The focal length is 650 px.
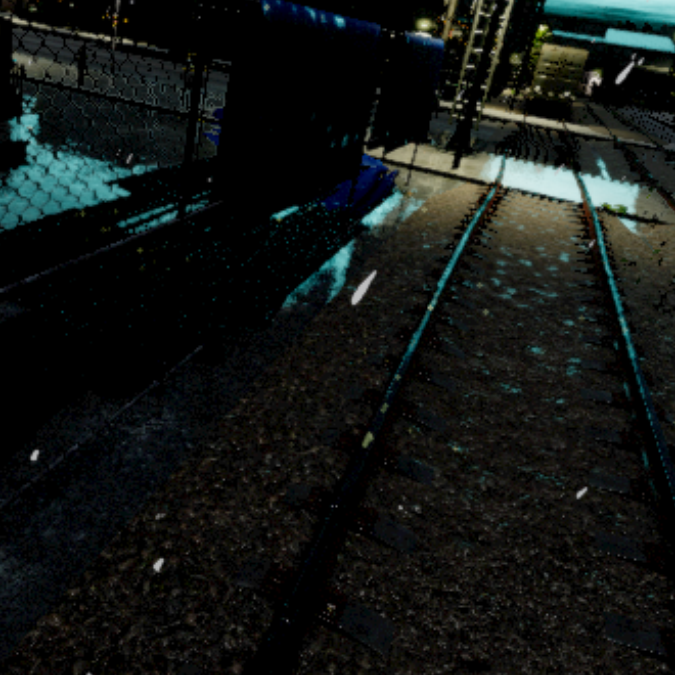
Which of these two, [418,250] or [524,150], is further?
[524,150]

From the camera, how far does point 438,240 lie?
10.8 meters

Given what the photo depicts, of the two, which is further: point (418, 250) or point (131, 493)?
point (418, 250)

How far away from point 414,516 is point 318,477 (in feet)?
2.20

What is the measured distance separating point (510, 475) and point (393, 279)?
158 inches

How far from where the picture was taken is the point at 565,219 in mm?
14414

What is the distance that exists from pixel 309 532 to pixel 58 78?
20953mm

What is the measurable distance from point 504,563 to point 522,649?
0.62 m

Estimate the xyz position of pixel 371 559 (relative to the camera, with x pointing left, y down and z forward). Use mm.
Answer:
(-172, 1295, 4130)

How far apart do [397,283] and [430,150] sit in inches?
494

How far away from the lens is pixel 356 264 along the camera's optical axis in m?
9.44

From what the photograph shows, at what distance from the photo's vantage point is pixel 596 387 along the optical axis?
7007mm

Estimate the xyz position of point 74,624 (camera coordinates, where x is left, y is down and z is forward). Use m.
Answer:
(1.34, 1.44, 3.34)

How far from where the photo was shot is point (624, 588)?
447 cm

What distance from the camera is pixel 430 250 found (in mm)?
10234

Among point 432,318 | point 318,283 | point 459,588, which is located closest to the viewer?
point 459,588

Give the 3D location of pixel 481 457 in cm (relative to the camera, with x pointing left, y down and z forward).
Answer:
(-108, 89, 542)

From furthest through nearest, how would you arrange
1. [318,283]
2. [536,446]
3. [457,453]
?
[318,283]
[536,446]
[457,453]

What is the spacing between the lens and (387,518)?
4.44 m

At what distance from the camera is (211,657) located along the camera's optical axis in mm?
3269

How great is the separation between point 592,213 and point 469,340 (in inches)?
335

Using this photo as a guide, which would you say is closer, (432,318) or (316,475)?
(316,475)

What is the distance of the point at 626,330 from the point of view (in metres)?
8.05
